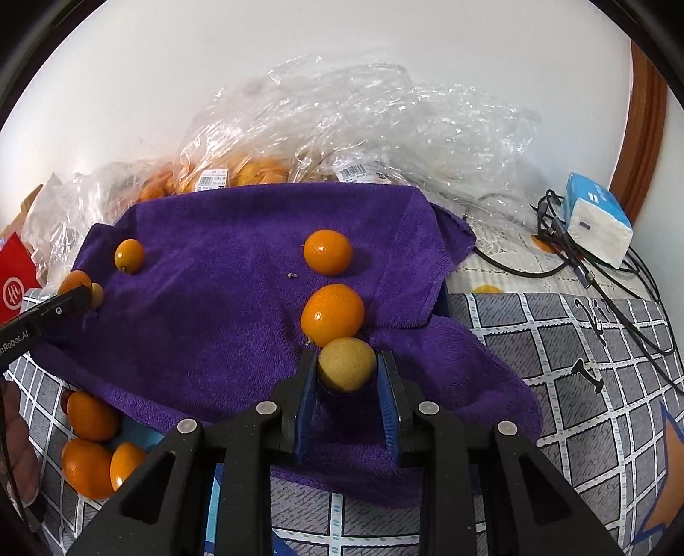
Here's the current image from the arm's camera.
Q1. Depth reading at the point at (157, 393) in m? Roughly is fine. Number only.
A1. 0.12

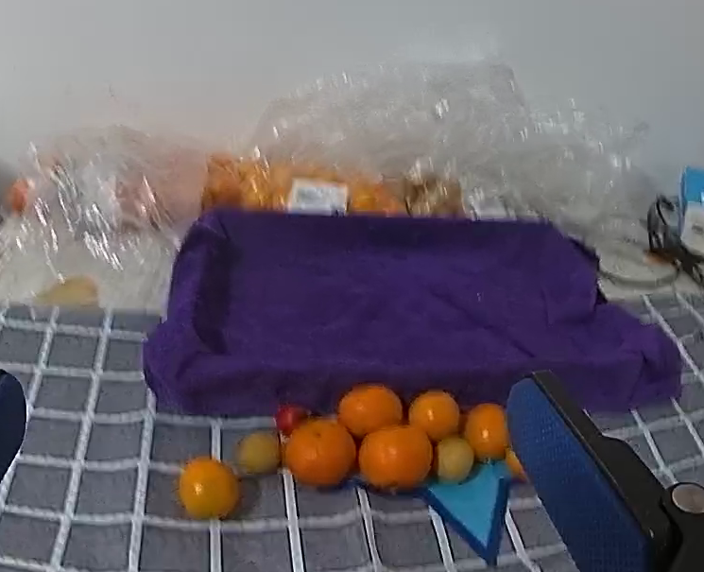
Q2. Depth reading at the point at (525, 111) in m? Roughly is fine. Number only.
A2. 0.59

